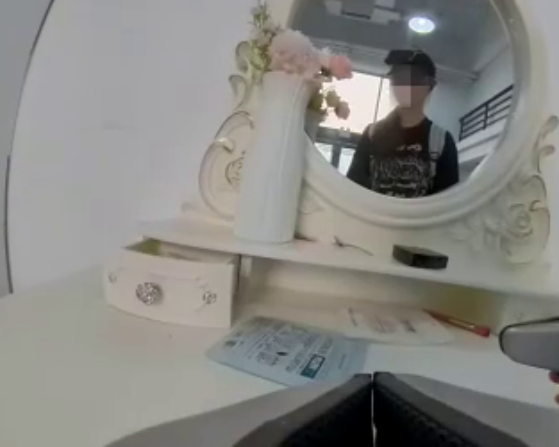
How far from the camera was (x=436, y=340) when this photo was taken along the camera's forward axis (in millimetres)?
288

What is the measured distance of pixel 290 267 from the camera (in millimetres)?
455

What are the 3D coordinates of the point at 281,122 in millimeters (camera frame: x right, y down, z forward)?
(-2, -138, 371)

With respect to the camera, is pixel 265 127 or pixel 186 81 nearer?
pixel 265 127

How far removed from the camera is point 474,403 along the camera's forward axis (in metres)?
0.055

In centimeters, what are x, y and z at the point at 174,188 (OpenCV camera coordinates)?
(-19.3, -6.4, 51.1)

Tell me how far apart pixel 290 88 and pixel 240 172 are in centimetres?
15.6

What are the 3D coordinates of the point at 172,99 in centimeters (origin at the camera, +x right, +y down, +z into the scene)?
(-21.0, -23.0, 50.8)

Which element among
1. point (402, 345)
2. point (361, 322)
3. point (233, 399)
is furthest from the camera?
point (361, 322)

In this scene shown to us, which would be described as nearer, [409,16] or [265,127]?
[265,127]

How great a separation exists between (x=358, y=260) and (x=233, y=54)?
0.417 m

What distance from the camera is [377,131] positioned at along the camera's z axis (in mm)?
468

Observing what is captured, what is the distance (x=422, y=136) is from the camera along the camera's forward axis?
43.9 cm

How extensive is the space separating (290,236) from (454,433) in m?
0.361

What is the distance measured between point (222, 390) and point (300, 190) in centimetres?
32.0

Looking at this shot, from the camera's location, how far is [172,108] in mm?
508

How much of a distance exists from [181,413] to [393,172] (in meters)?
0.454

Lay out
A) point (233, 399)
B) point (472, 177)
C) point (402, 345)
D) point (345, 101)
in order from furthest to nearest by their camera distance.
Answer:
point (345, 101)
point (472, 177)
point (402, 345)
point (233, 399)

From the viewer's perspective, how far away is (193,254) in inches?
14.67

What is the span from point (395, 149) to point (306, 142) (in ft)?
0.547

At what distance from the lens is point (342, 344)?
0.281 metres

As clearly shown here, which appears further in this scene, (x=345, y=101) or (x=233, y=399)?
(x=345, y=101)

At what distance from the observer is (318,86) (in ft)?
1.261
